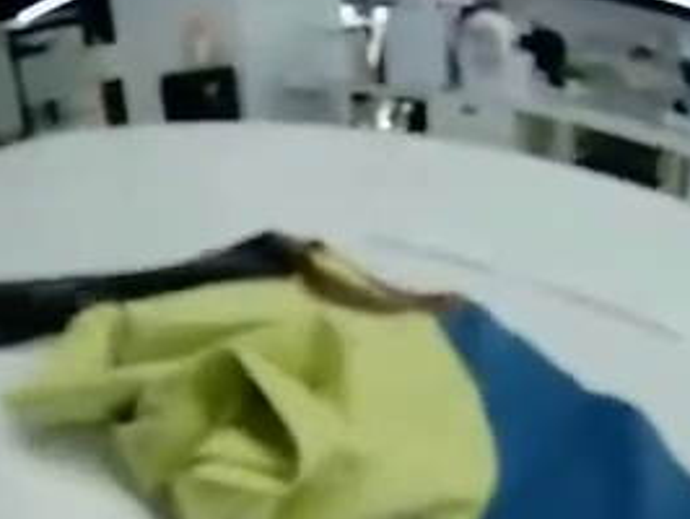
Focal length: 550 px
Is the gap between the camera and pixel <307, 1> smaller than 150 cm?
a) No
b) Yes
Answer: a
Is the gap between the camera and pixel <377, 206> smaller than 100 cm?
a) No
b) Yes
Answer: b
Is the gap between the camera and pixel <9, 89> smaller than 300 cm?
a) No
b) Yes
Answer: a
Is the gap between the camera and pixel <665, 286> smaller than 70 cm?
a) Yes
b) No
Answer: a
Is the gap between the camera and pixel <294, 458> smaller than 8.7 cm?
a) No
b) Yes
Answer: a
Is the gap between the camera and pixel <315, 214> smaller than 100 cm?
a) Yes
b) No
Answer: a
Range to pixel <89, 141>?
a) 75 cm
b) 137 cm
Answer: b
